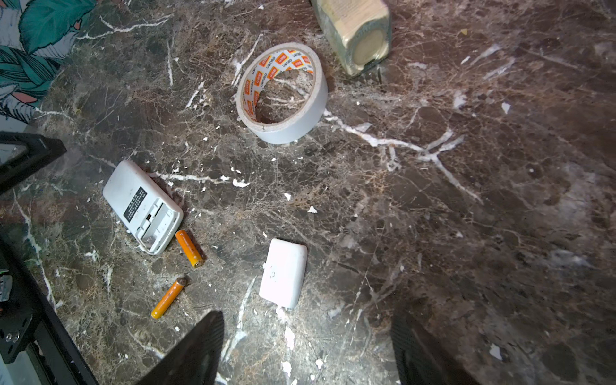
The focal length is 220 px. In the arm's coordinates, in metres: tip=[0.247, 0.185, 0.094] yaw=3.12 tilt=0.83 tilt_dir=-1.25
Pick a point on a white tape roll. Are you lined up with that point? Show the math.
White tape roll: pixel (287, 56)
Spot straight below the gripper: (339, 300)
Offset right in the picture: about -0.038 m
Offset up in the picture: about 0.217 m
Picture right, in the arm's axes = (cos(yaw), sin(yaw)) = (cos(3.12), sin(3.12)) = (-1.000, 0.022)
Picture up, in the arm's axes = (-sin(yaw), cos(yaw)) = (-0.022, -1.000)
Move = offset right * picture right + offset up * picture up = -0.038 * (-1.000, 0.022) + 0.217 * (-0.022, -1.000) = (0.033, -0.218) m
Target = tip + move = (0.247, 0.185) + (0.033, -0.218) = (0.280, -0.033) m
Length of the move = sqrt(0.033^2 + (-0.218)^2) = 0.220 m
Lined up (within 0.02 m)? 0.220 >= 0.02, so no
